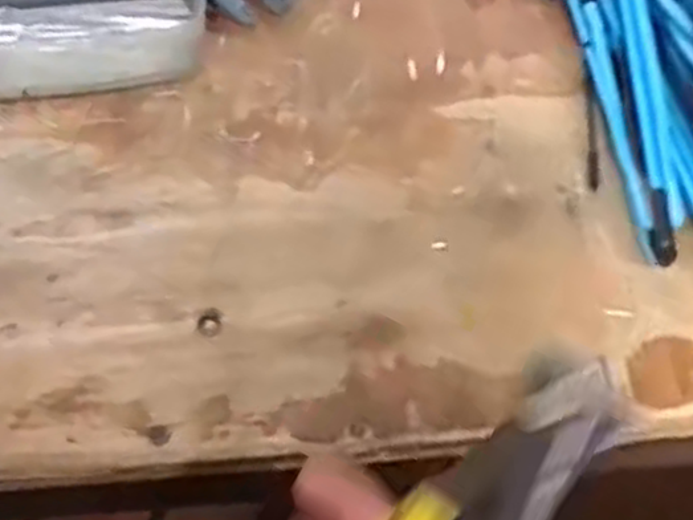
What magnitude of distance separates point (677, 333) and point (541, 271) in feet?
0.200

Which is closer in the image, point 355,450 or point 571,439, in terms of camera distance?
point 571,439

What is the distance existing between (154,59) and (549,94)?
0.650 ft

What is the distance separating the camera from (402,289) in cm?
42.2

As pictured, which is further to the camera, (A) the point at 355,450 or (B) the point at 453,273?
(B) the point at 453,273

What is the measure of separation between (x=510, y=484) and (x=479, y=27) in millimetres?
312

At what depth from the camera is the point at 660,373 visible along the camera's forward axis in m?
0.404

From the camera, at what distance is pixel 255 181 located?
44.7 centimetres

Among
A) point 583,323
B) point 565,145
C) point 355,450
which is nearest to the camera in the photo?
point 355,450

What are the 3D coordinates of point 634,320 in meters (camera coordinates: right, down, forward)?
(0.120, 0.025, 0.419)

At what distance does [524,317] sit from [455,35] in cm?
16.7

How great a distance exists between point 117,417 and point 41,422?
0.029 meters

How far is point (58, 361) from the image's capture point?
394 mm

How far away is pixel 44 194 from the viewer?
1.437ft

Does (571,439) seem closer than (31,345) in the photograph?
Yes

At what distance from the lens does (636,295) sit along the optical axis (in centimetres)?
42.7

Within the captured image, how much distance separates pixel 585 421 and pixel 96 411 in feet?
0.678

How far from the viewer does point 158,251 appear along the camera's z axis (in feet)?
1.401

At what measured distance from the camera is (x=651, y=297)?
1.399 ft

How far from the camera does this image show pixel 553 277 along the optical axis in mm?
431

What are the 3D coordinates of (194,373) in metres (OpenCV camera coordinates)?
(-0.060, 0.045, 0.393)

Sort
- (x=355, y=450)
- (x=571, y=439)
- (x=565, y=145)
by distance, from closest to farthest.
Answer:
(x=571, y=439) → (x=355, y=450) → (x=565, y=145)

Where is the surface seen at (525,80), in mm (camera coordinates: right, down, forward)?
(90, -91, 499)
